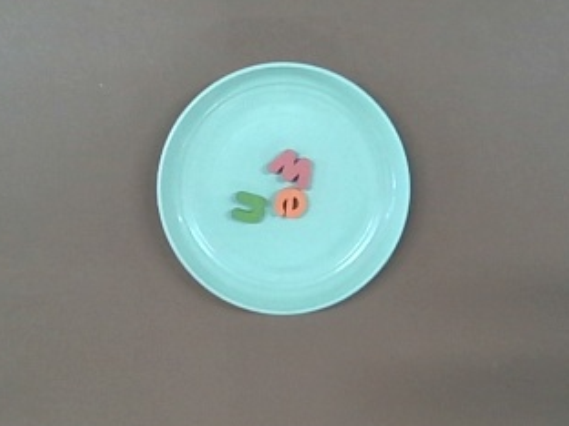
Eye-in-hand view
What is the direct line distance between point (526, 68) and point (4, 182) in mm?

433 millimetres

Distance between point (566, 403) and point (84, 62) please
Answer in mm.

498 millimetres

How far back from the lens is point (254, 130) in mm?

572 millimetres

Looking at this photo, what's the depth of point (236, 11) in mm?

567 millimetres

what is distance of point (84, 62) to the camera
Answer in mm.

572 millimetres

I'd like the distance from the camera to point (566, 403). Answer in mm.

607 millimetres

